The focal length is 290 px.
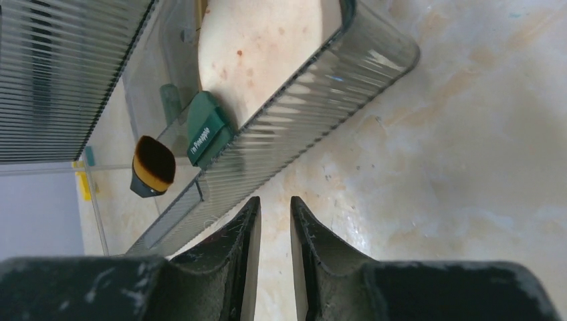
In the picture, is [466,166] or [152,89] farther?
[152,89]

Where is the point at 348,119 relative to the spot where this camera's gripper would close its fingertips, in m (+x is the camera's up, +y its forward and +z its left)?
(0.048, 0.037, -0.046)

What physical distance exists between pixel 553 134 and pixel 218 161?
0.14m

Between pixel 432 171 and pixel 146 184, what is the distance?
0.633ft

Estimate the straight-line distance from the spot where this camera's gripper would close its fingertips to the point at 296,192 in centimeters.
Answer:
7.2

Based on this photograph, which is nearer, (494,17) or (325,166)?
(494,17)

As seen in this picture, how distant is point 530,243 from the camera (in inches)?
4.97

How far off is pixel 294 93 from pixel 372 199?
0.372 ft

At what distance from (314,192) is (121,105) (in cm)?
40.6

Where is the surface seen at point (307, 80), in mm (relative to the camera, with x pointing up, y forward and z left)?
(23, 83, -7)

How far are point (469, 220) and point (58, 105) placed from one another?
0.751 ft

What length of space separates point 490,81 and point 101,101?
0.694 ft

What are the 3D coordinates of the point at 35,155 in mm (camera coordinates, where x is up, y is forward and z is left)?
(5, 207, 180)

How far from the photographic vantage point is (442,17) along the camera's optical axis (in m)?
0.15

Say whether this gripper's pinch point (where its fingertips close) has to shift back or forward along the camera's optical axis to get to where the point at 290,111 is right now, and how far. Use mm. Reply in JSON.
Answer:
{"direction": "back", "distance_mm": 53}

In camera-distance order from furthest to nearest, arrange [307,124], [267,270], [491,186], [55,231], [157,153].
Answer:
1. [55,231]
2. [267,270]
3. [157,153]
4. [491,186]
5. [307,124]

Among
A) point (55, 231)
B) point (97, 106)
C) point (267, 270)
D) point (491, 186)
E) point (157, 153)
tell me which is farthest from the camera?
point (55, 231)

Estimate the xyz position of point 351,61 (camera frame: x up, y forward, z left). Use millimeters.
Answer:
(30, 84, -20)

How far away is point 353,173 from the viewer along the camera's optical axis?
0.19m

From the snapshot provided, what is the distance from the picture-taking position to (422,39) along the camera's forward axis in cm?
15.3

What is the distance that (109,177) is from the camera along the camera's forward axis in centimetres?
53.3

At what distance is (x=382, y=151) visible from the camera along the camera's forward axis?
0.562ft

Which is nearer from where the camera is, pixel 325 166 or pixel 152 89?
pixel 325 166

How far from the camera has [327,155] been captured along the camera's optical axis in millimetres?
198

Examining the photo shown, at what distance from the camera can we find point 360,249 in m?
0.18

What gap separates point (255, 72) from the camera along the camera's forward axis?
13.9 centimetres

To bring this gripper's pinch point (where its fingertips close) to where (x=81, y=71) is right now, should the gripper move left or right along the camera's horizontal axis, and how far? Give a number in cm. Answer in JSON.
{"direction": "left", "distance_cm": 9.7}
